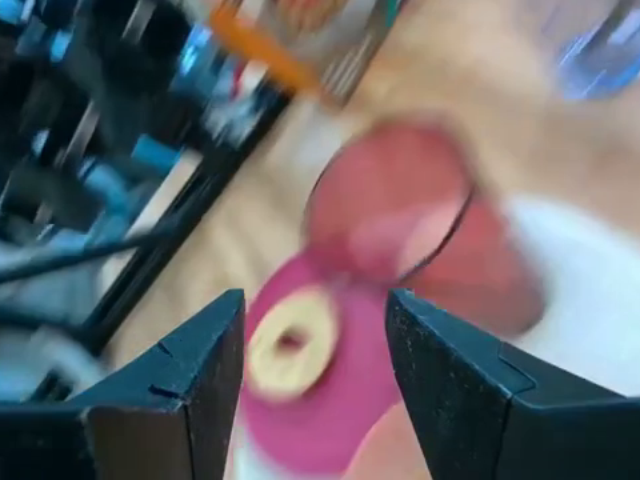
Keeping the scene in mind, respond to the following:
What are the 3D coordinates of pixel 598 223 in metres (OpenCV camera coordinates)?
(0.177, -0.011, 0.289)

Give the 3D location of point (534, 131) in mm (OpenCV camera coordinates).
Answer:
(164, -84, 345)

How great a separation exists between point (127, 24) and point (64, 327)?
552 millimetres

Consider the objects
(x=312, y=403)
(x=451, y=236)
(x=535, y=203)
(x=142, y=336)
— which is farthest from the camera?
(x=142, y=336)

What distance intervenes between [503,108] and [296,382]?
0.286 metres

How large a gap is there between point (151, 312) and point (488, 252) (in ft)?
1.820

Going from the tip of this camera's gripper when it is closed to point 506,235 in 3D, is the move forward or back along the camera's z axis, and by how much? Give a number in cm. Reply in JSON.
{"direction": "forward", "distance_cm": 10.4}

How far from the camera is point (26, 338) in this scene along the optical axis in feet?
2.025

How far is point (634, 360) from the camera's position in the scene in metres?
0.250

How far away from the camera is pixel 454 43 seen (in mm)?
437

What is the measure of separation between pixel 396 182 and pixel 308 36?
27.7 centimetres

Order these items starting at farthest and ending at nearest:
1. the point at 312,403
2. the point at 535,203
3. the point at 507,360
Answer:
the point at 312,403 > the point at 535,203 > the point at 507,360

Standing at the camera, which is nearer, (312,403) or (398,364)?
(398,364)

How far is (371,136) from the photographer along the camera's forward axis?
0.756 feet

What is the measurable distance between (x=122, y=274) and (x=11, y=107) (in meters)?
0.485

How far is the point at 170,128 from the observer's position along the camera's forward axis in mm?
540

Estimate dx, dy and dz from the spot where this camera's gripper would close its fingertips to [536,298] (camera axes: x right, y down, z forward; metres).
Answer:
(0.129, 0.017, 0.163)

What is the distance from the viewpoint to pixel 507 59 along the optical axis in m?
0.388

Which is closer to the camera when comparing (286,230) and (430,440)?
(430,440)

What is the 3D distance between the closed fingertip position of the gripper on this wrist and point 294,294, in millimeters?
299

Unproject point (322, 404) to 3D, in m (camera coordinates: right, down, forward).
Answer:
(0.001, 0.138, 0.363)

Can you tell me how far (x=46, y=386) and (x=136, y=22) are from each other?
720mm

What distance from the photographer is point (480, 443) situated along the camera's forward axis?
0.068 meters

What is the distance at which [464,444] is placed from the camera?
7.3 centimetres

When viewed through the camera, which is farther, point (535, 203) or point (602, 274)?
point (535, 203)

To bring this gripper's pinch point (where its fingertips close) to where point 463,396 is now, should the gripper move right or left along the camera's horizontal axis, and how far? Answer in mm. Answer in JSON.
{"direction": "right", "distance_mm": 22}

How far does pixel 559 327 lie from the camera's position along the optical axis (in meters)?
0.280
